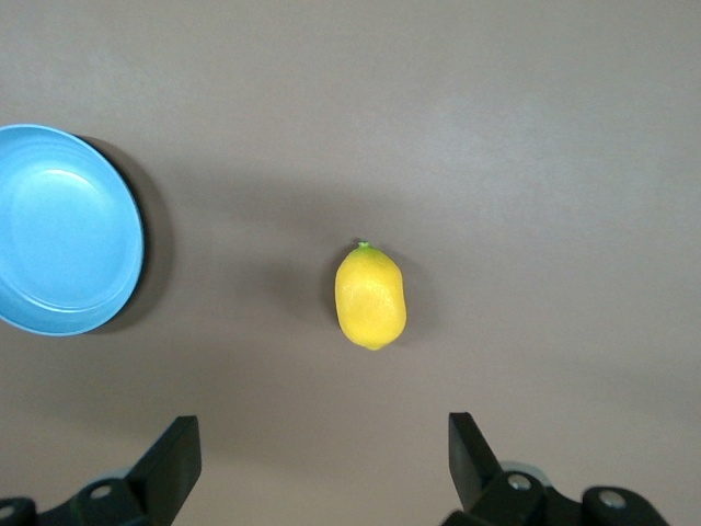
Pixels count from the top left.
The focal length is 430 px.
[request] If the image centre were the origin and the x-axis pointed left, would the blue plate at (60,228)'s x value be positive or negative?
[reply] Positive
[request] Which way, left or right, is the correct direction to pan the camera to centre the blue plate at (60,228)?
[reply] Left
